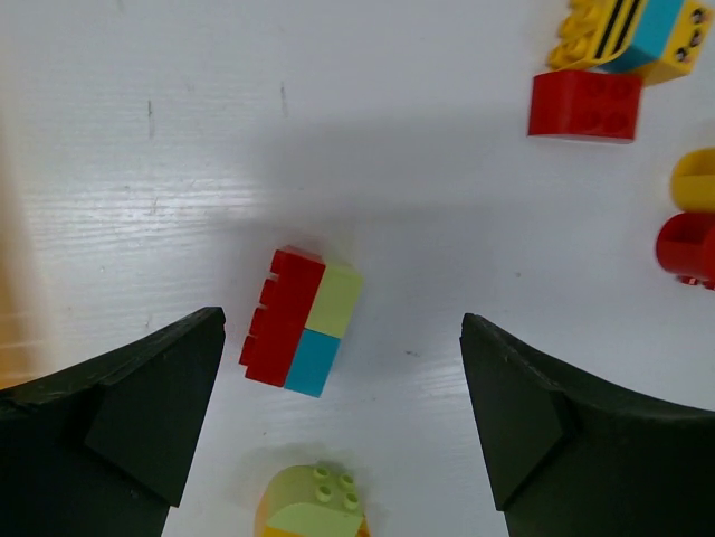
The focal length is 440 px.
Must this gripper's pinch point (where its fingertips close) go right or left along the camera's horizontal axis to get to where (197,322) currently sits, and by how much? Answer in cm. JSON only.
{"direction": "left", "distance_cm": 4.2}

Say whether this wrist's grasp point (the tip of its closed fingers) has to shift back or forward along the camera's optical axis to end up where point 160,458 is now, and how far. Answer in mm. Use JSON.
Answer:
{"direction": "back", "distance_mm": 45}

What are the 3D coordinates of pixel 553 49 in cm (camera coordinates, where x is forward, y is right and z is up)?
(23.6, 10.6, 12.1)

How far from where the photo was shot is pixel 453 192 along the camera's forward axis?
0.792ft

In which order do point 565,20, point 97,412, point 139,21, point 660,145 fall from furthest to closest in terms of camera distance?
point 660,145 > point 565,20 > point 139,21 > point 97,412

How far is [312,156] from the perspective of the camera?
0.226 meters

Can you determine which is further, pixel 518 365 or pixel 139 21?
pixel 139 21

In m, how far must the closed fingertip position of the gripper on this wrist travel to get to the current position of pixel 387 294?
0.099

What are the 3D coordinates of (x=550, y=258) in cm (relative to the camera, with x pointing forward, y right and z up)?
(25.8, 11.4, 0.8)

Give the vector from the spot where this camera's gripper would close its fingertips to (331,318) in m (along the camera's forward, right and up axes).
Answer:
(0.061, -0.006, -0.005)

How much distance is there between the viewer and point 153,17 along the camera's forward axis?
20.3cm

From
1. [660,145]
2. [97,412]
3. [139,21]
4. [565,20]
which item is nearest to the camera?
[97,412]

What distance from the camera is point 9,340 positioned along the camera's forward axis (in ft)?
0.710

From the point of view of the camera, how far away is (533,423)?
0.289 feet

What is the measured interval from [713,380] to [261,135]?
33.0 centimetres

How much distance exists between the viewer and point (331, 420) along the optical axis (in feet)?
0.831

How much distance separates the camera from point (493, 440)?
114 mm

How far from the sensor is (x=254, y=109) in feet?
0.713

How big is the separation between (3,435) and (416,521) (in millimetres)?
269

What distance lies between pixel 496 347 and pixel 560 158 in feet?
0.590

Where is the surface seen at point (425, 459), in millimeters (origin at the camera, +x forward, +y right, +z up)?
(268, 41, -114)

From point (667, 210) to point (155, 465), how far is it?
0.299 metres

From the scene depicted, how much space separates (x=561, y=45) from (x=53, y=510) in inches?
10.79

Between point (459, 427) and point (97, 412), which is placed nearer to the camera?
point (97, 412)

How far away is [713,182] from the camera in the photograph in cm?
23.8

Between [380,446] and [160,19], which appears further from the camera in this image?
[380,446]

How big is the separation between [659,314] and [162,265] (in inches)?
11.78
